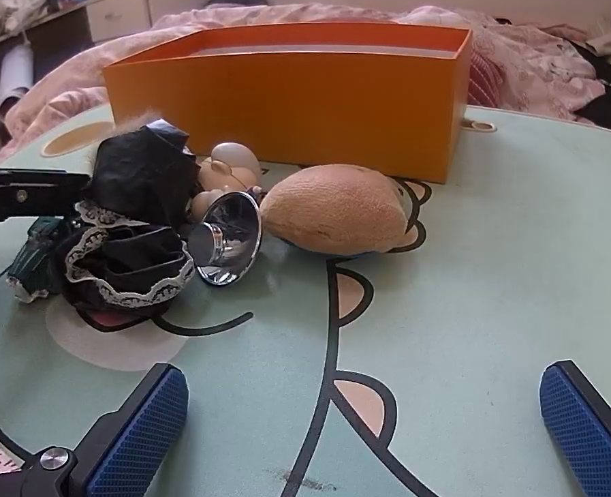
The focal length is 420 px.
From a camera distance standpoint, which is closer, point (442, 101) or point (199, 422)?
point (199, 422)

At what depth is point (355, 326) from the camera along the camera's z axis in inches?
5.32

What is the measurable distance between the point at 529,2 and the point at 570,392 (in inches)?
52.65

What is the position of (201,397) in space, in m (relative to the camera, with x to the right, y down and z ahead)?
(-0.033, 0.045, 0.120)

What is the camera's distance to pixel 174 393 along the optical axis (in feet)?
0.359

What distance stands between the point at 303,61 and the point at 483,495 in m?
0.203

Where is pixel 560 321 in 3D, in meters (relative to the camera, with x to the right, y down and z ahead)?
(0.086, 0.025, 0.122)

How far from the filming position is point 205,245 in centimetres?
15.8

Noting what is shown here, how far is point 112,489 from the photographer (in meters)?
0.071

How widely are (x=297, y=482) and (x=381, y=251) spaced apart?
0.306 feet

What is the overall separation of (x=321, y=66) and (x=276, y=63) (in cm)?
2.6

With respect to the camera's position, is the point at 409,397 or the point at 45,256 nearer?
the point at 409,397

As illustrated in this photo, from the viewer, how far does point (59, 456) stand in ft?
0.224

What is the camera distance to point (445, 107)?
0.615 feet

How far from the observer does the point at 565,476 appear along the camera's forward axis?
82 millimetres

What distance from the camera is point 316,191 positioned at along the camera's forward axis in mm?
152

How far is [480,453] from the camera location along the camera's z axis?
92 millimetres

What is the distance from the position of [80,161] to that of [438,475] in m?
0.322

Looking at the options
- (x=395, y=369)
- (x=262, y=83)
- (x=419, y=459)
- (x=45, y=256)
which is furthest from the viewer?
(x=262, y=83)

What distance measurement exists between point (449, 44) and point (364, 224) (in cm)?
22.1

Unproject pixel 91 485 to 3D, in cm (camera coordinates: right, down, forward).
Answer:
(-4.3, 4.6, 6.5)

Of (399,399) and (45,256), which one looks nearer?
(399,399)

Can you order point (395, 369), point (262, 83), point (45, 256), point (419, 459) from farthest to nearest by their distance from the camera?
point (262, 83) → point (45, 256) → point (395, 369) → point (419, 459)
